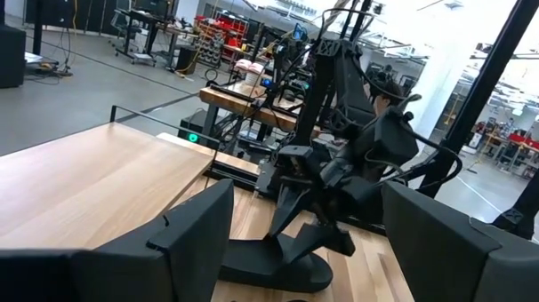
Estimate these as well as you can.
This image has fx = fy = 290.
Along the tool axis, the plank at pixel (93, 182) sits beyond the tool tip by 20.8 centimetres.
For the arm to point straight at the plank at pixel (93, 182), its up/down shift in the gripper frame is 10.4 centimetres down.
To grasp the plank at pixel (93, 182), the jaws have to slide left.
